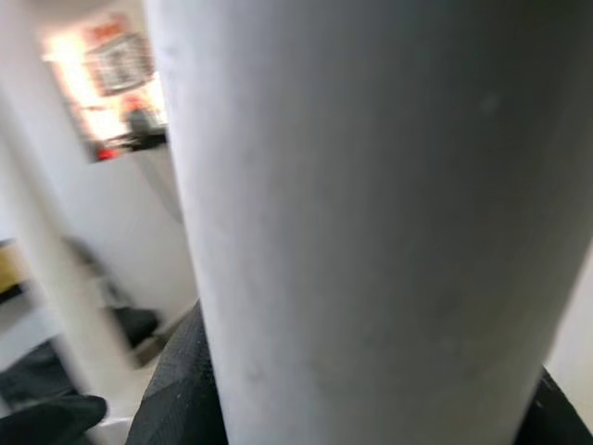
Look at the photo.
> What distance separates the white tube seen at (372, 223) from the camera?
about 45 mm
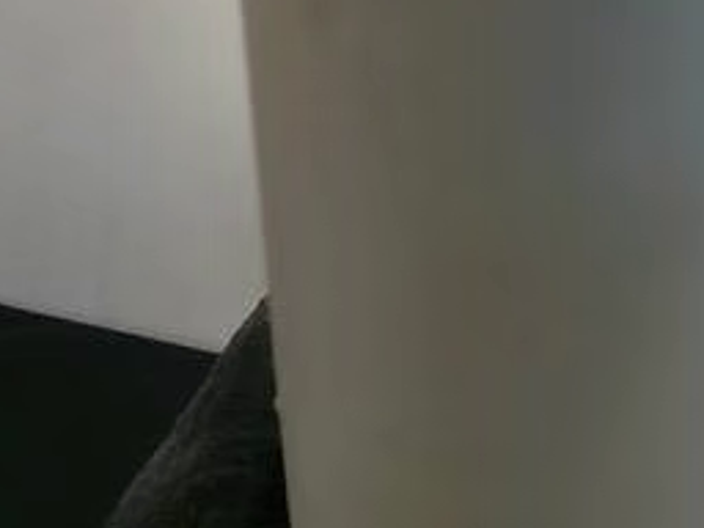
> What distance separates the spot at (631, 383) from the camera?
about 53 mm
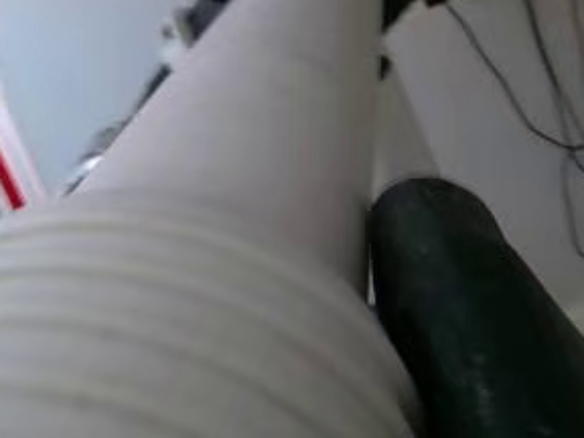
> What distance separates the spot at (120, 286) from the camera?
about 72 mm
